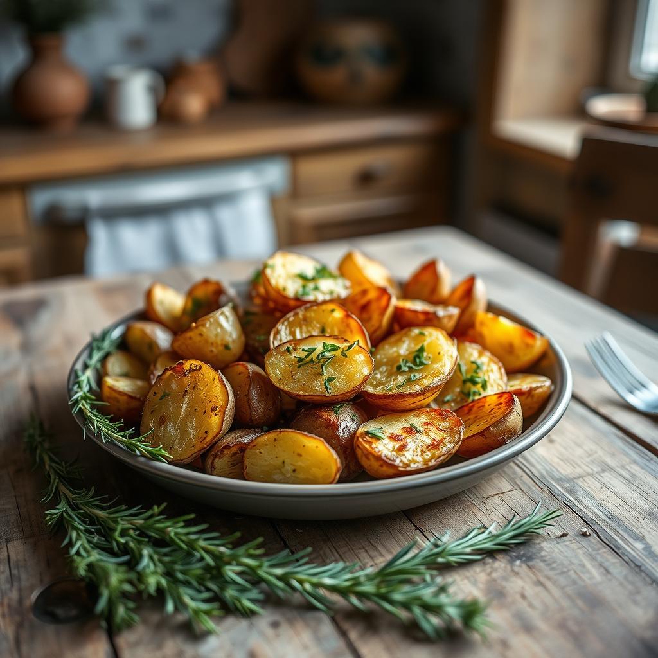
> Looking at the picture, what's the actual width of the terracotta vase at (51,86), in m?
0.14
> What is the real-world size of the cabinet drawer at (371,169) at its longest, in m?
0.31
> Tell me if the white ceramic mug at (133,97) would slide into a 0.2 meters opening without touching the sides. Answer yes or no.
Yes
